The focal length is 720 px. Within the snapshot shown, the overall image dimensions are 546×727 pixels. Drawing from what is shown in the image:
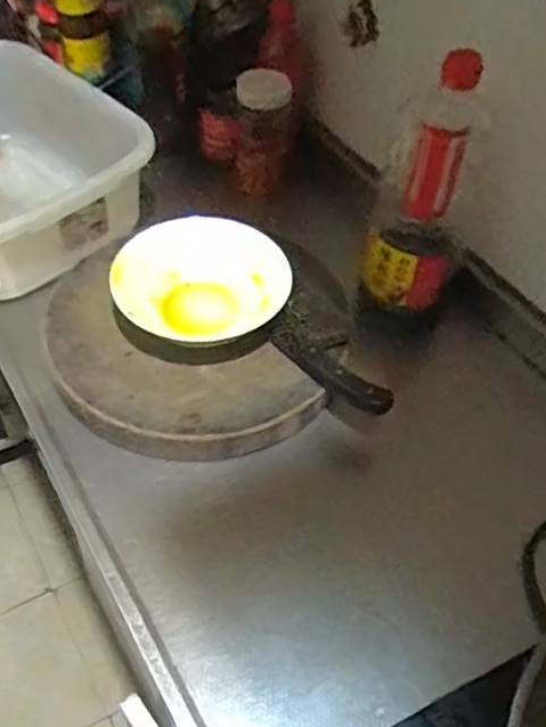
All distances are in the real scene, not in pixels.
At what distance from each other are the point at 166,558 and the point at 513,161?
52.0 centimetres

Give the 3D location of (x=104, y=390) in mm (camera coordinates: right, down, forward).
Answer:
(-172, 28, 724)

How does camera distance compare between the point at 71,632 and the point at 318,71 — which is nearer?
the point at 318,71

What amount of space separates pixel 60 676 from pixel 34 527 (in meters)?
0.313

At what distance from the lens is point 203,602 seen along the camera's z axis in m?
0.620

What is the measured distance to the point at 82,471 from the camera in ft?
2.259

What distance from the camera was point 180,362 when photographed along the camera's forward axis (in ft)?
2.457

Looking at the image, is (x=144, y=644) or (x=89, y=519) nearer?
(x=144, y=644)

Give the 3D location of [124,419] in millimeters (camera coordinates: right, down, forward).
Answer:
(-147, 56, 700)

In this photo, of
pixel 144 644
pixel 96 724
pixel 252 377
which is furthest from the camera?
pixel 96 724

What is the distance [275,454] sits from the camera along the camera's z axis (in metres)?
0.722

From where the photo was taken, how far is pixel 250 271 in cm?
81.3

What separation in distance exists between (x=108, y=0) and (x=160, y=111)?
0.174m

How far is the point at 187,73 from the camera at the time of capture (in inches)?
39.88

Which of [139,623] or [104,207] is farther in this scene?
[104,207]

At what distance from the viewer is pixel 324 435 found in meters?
0.734

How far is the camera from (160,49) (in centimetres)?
100.4

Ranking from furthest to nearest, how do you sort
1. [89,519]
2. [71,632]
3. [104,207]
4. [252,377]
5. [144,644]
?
[71,632] > [104,207] > [252,377] > [89,519] > [144,644]

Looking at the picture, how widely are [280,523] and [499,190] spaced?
0.407 m

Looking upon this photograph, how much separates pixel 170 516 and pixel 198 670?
0.151 m

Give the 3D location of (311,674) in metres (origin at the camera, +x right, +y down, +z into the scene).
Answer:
(0.033, 0.261, 0.583)

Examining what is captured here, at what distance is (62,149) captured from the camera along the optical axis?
3.465ft

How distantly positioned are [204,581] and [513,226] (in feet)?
1.592
